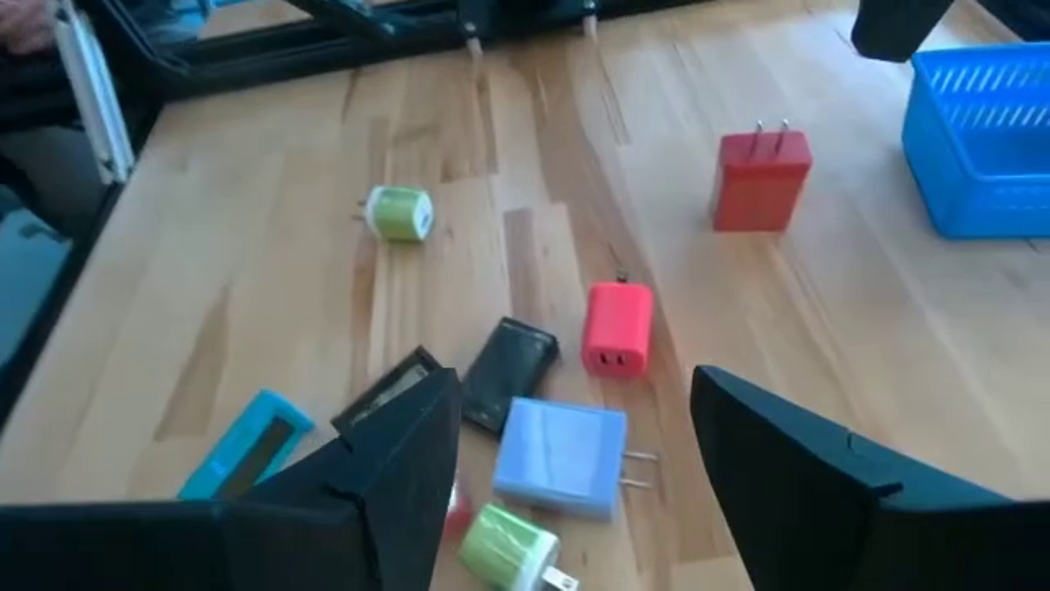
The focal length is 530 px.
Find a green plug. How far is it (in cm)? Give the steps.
Position in the image: (401, 212)
Endpoints: (363, 211), (433, 216)
Size in the image = sqrt((433 - 363)**2 + (216 - 211)**2) = 70 px
True size ~ 4.6 cm
Depth = focal length * true size / size in the image = 530 * 4.6 / 70 = 34.8 cm
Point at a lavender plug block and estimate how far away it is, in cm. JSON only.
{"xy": [561, 450], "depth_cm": 24.5}
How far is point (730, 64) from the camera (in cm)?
43.3
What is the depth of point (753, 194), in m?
0.309
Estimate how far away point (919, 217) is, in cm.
32.1
